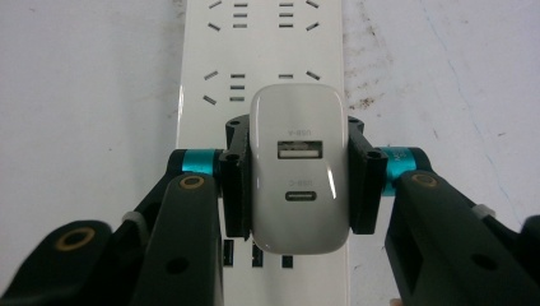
How far should the jaws open to grab the white plug adapter? Give it in centimeters. Leave out the unit.
3.3

So how far away from us is the white plug adapter in this picture? Give it in centimeters. Leave out the unit.
9.7

How much length does the white plug adapter have? Give it in centimeters. Leave out the unit.
6.0

